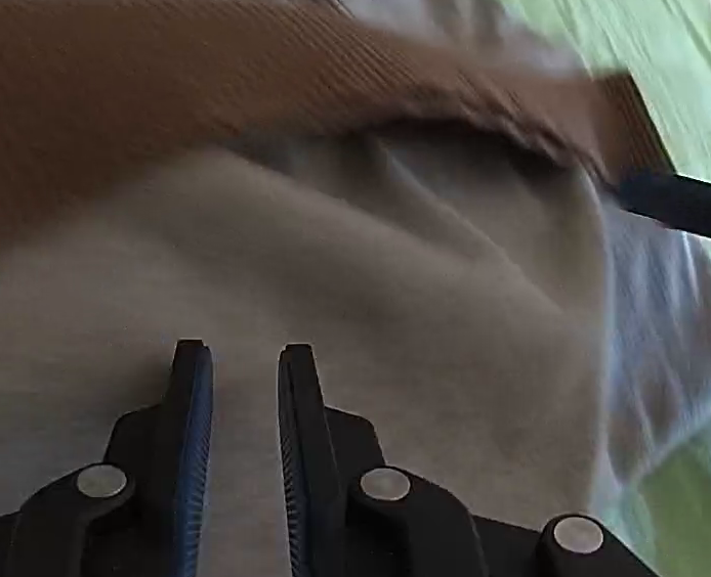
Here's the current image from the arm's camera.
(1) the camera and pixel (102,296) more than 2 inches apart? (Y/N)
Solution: Y.
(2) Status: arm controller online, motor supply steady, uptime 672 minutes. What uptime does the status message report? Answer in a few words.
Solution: 672 minutes
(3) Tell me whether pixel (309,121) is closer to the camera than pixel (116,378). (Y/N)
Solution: N.
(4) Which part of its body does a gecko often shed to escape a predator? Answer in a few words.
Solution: Its tail
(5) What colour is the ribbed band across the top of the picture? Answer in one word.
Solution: Brown
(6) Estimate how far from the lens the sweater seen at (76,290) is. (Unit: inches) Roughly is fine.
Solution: 5 inches.
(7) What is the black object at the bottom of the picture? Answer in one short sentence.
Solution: It is a gripper with two jaws.
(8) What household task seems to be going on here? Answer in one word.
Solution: Folding
